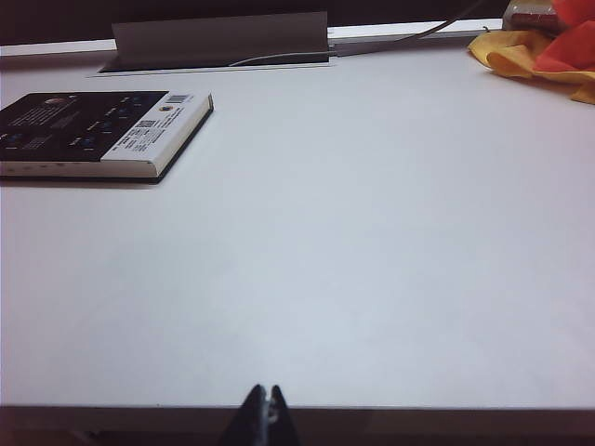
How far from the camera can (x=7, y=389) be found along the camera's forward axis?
0.755 ft

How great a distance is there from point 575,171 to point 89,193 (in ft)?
1.416

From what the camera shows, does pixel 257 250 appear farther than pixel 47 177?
No

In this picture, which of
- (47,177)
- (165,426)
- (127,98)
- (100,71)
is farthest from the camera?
(100,71)

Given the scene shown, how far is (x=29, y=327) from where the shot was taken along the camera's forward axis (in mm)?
265

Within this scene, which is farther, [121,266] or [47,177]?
[47,177]

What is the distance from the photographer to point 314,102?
20.84 inches

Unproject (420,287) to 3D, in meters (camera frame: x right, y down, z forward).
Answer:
(0.075, 0.042, 0.271)

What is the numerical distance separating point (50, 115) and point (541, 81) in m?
0.594

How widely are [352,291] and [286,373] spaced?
0.071m

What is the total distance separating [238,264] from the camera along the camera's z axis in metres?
0.300

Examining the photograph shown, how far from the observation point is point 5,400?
0.739 ft

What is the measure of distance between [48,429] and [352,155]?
31.8cm

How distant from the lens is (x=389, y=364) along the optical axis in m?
0.229

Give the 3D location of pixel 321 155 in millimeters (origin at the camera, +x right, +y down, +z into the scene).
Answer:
(18, -66, 419)

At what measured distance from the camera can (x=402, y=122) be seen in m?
0.469

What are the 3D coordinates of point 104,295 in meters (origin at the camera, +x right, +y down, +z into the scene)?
(-0.133, 0.049, 0.284)

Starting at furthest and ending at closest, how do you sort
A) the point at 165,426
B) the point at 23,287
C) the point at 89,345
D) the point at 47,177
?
the point at 47,177 → the point at 23,287 → the point at 89,345 → the point at 165,426

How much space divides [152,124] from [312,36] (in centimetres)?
38.5

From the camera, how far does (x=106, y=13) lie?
73.5cm

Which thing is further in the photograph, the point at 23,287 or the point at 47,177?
the point at 47,177

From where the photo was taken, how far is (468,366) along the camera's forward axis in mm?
225

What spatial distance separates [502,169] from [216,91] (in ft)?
1.258
